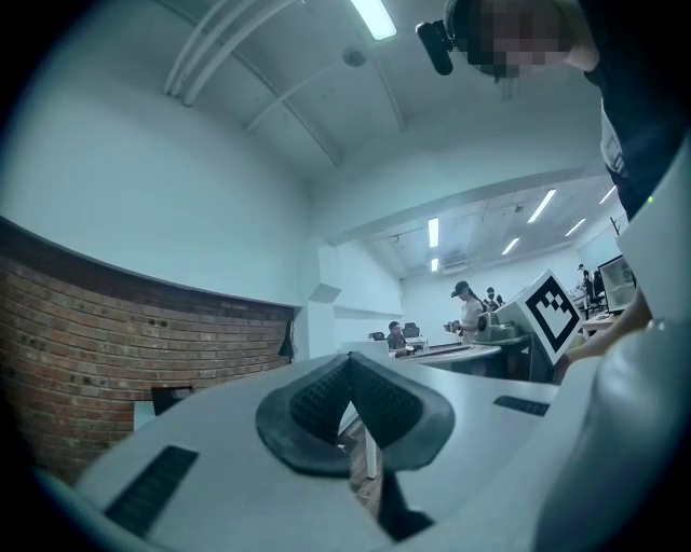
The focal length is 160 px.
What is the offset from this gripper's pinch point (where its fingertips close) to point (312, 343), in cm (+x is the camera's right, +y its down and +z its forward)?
(-33.3, 60.2, 129.7)

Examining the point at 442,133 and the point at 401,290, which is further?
the point at 401,290

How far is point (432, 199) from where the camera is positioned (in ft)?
4.26

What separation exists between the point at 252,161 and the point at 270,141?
47.2 cm

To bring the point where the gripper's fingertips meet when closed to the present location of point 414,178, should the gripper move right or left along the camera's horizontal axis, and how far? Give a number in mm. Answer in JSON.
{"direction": "right", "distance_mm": 648}

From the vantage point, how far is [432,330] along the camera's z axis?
476.8 centimetres

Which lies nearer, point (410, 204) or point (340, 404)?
point (340, 404)

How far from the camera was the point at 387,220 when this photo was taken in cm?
156.0

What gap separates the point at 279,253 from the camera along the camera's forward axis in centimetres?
139.8

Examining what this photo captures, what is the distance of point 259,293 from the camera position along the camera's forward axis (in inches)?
44.63

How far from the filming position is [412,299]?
5274 millimetres

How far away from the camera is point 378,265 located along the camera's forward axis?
157.29 inches

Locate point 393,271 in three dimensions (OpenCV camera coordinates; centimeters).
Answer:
(145.4, -4.1, 507.0)

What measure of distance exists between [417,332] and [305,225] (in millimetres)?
3861

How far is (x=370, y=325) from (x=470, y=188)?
2808 mm

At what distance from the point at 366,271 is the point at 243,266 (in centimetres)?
243.7

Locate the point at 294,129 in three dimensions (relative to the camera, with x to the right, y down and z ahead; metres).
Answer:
(-0.587, -1.564, 1.390)

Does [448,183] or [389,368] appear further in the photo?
[448,183]

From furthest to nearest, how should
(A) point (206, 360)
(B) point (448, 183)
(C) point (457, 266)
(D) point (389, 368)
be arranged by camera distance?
(C) point (457, 266)
(B) point (448, 183)
(A) point (206, 360)
(D) point (389, 368)

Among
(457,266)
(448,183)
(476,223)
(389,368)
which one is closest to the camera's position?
(389,368)

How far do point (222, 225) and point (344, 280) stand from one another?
5.536 ft

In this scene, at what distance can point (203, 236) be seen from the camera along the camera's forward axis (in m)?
0.82

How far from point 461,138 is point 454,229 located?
9.394ft

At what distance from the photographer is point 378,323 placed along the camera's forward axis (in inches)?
140.04

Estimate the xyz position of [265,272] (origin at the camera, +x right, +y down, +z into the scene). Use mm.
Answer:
(-667, -2, 1225)

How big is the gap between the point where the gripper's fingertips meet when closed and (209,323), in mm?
1218

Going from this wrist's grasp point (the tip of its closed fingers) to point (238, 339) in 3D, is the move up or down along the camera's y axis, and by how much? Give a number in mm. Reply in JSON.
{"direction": "down", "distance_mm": 433}
